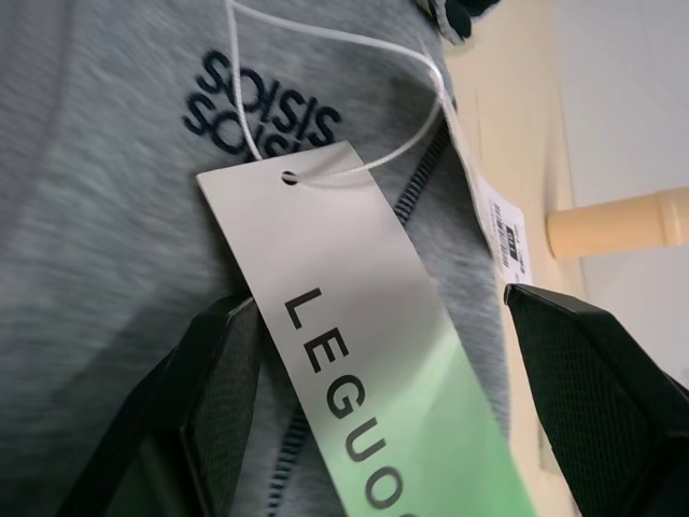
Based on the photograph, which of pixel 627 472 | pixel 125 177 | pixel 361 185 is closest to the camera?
pixel 627 472

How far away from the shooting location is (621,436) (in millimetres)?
61

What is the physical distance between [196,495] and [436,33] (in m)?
0.20

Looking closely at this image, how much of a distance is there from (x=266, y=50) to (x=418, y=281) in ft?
0.25

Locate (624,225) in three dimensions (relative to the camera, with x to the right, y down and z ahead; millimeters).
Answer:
(264, -31, 389)

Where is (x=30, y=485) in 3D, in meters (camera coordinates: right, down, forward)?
(-0.048, 0.035, 0.065)

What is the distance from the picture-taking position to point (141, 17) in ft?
0.30

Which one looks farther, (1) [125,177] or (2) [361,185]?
(2) [361,185]

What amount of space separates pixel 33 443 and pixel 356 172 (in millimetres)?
96

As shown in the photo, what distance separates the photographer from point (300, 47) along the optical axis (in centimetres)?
12.4

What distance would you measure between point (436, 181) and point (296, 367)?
8.4 cm

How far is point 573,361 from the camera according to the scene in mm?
74

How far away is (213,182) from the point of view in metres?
0.10

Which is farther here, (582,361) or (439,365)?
(439,365)

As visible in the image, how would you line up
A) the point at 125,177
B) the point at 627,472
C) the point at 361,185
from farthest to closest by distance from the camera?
1. the point at 361,185
2. the point at 125,177
3. the point at 627,472

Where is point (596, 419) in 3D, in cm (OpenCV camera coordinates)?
(4.1, 2.6, 6.7)

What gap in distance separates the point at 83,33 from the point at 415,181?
0.10 m

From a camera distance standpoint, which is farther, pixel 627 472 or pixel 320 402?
pixel 320 402

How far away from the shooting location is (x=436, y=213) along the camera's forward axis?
0.488 ft

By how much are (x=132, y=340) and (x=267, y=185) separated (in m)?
0.05

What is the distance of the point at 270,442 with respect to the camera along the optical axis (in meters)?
0.09

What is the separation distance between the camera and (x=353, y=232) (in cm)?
11.4

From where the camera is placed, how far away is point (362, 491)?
91 mm
